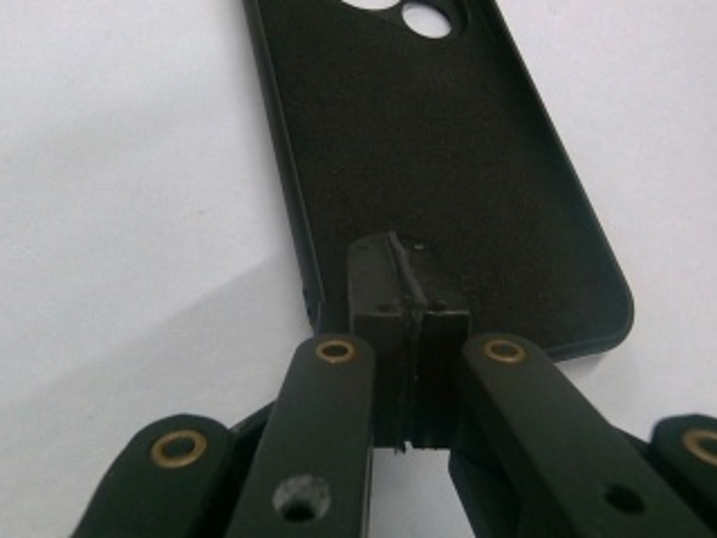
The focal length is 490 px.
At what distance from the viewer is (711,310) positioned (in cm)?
14.2

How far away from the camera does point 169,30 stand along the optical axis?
0.136 m

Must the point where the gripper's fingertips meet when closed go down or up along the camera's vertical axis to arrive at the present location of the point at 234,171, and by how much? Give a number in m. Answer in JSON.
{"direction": "up", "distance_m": 0.027}

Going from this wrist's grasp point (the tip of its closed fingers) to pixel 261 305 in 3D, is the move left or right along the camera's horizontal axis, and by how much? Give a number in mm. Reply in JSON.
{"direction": "left", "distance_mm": 27}

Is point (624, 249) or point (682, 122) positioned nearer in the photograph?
point (624, 249)

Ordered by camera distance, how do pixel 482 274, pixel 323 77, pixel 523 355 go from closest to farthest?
pixel 523 355 < pixel 482 274 < pixel 323 77

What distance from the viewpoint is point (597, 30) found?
18.5cm

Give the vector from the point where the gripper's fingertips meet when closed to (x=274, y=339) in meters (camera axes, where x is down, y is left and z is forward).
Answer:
(0.014, 0.024, -0.005)

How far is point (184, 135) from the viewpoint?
0.123m

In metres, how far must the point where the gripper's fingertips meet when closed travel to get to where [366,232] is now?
0.011

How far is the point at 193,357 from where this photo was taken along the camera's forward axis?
10.1cm

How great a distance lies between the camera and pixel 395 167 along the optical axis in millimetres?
132

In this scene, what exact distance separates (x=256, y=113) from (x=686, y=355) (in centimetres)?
13.3

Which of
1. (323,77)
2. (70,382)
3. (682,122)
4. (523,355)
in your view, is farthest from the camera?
(682,122)

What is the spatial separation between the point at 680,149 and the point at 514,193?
75 mm

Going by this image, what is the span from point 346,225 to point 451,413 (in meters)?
0.053

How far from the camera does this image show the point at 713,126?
0.177m

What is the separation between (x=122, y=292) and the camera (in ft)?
0.338

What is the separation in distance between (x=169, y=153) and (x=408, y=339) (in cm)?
8.1

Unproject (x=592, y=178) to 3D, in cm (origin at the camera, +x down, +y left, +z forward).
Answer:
(-2.8, -7.2, 15.2)

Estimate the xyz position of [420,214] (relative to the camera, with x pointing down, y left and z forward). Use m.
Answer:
(-0.014, -0.016, 0.128)

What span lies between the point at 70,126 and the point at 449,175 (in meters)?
0.098

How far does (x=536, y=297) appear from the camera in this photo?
0.124 meters

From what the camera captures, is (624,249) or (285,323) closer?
(285,323)

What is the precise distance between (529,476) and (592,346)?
8.1 centimetres

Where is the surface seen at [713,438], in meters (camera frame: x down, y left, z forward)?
(0.019, -0.041, 0.057)
